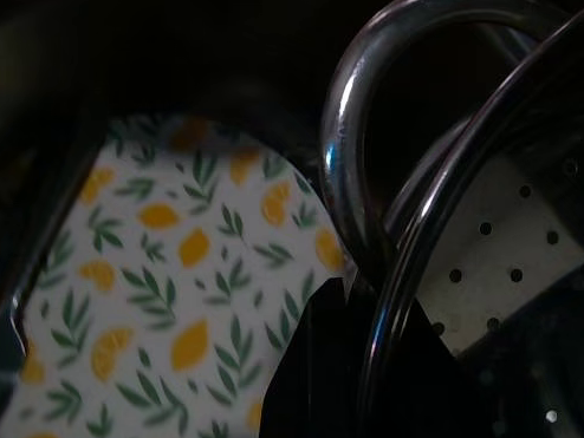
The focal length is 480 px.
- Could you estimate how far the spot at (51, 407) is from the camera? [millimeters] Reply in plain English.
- Looking through the camera, the spot at (51, 407) is about 183 mm away.
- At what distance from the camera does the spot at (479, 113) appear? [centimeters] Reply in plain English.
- From where the picture was taken, the spot at (479, 113) is about 6.5 cm away.
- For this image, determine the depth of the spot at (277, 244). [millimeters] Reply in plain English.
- The spot at (277, 244) lies at roughly 202 mm from the camera.
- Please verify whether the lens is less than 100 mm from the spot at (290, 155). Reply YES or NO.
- NO
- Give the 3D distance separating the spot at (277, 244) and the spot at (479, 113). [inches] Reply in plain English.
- The spot at (479, 113) lies at a distance from the spot at (277, 244) of about 5.6 in.
